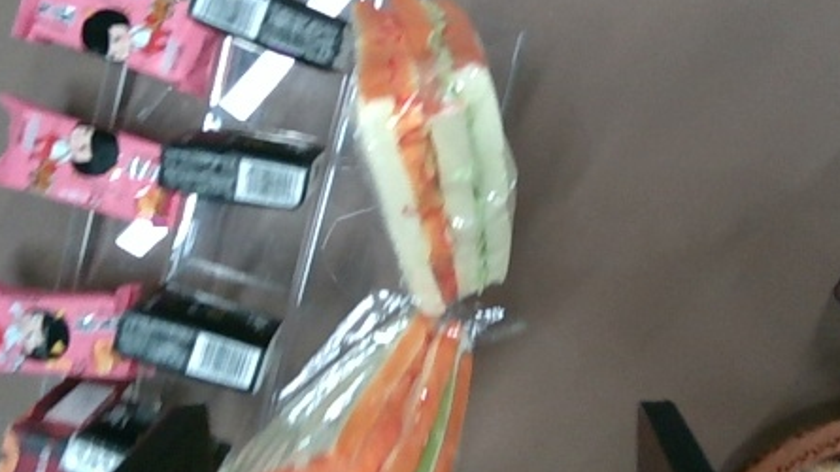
Going by the picture from the wrist, should the gripper shift up or shift down to point at the sandwich near (367, 442)?
down
From the fingertips, how far forward (along the gripper axis) is the sandwich near (367, 442)? Roughly is fine. Say it as you would aloud.
one hundred twelve millimetres
The sandwich near (367, 442), left or right of the fingertips, and how much? Roughly is fine. Say it as you would aloud.
thirty-two millimetres to the left
